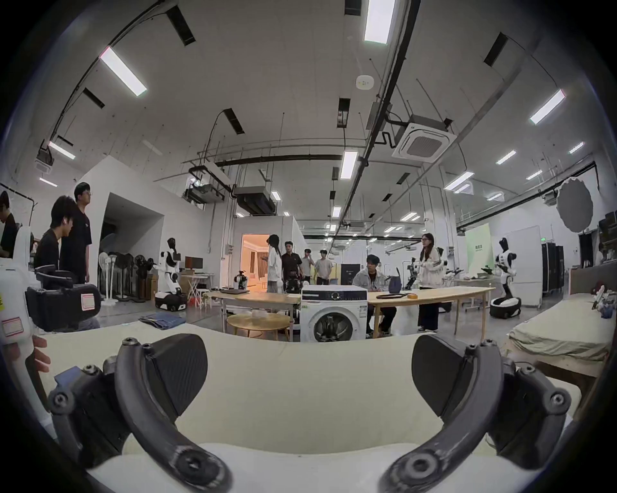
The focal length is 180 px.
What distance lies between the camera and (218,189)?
19.704 feet

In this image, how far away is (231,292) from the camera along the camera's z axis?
1799 mm

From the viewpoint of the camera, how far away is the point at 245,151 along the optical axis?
5.909 metres

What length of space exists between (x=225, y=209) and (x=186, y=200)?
150.4 centimetres

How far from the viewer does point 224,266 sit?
608.8cm

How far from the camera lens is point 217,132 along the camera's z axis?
4810mm

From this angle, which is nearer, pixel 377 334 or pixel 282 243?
pixel 377 334

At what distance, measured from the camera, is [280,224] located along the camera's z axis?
267.44 inches

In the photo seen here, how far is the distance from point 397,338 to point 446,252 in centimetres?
618.6

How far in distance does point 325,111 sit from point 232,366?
5.641 metres

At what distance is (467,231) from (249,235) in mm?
7484

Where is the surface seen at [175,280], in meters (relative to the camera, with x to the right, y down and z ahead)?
(-2.892, 0.727, 3.244)

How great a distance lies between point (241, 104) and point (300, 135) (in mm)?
2167

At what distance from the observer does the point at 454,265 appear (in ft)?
16.879

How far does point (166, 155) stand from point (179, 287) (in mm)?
5923

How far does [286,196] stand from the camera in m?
9.795

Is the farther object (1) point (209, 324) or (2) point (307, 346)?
(1) point (209, 324)

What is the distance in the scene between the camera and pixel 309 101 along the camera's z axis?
383.3 centimetres

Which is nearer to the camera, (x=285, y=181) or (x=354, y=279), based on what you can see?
(x=354, y=279)

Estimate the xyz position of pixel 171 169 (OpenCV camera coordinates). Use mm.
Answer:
(-6282, -3523, 6372)

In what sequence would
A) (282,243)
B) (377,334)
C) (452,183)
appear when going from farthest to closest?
(282,243), (452,183), (377,334)

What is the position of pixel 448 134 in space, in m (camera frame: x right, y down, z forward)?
(2.464, -1.974, 2.184)

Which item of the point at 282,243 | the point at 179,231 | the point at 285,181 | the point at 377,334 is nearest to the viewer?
the point at 377,334
